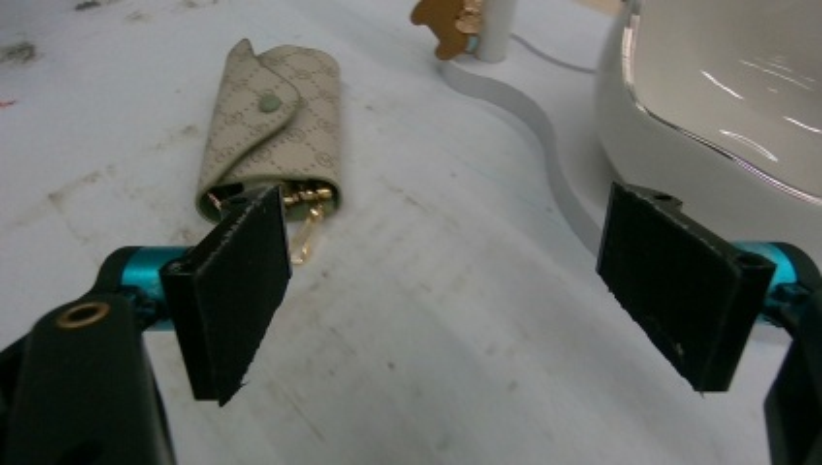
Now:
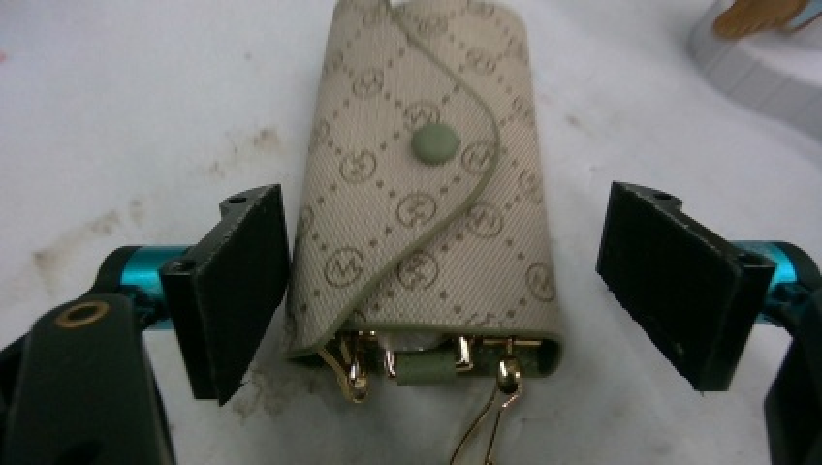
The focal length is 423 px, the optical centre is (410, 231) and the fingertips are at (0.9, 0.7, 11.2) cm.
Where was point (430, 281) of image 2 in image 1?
[266, 158]
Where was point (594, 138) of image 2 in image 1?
[379, 114]
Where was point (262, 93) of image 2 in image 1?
[187, 109]
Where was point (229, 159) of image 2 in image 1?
[168, 141]
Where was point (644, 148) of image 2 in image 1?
[407, 116]
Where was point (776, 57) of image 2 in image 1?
[468, 66]
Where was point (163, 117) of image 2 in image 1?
[125, 124]
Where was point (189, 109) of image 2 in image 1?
[141, 119]
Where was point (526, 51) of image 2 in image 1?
[335, 72]
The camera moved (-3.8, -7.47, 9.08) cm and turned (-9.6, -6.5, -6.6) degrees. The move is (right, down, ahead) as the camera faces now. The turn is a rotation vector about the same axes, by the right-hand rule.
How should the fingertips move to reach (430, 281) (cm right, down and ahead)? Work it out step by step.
In image 1: (266, 158)
Lens distortion: small
Corrected for the turn = (266, 158) rotated by (9.6, 6.5, 6.6) degrees = (326, 72)
Parallax in y = 72 - 281 = -209 px
Pixels from centre = 72 - 231 = -159 px
Depth = (focal length · move down - pixels from centre · move ahead) / parallax = (423 · (-7.47) - (-159) · 9.08) / (-209) = (-3159.81 - (-1443.72)) / (-209) = -1716.09 / (-209) = 8.2 cm
Right of the camera = (x - centre x) · depth / focal length = (430 - 410) · 8.2 / 423 = 0.4 cm
Down from the camera = (y - centre y) · depth / focal length = (281 - 231) · 8.2 / 423 = 1.0 cm
Offset = (right, down, depth) - fingertips = (0.4, 1.0, 8.2) - (0.9, 0.7, 11.2) = (-0.5, 0.3, -3.0) cm
Between the fingers? maybe
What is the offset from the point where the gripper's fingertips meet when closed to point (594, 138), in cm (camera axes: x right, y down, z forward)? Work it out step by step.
In image 1: (379, 114)
Lens distortion: small
Corrected for the turn = (379, 114) rotated by (9.6, 6.5, 6.6) degrees = (445, 33)
Parallax in x = 445 - 594 = -149 px
Pixels from centre = 445 - 410 = 35 px
Depth = (focal length · move right - pixels from centre · move ahead) / parallax = (423 · (-3.8) - 35 · 9.08) / (-149) = (-1607.4 - 317.8) / (-149) = -1925.2 / (-149) = 12.9 cm
Right of the camera = (x - centre x) · depth / focal length = (594 - 410) · 12.9 / 423 = 5.6 cm
Down from the camera = (y - centre y) · depth / focal length = (138 - 231) · 12.9 / 423 = -2.8 cm
Offset = (right, down, depth) - fingertips = (5.6, -2.8, 12.9) - (0.9, 0.7, 11.2) = (4.7, -3.5, 1.7) cm
Between the fingers? no
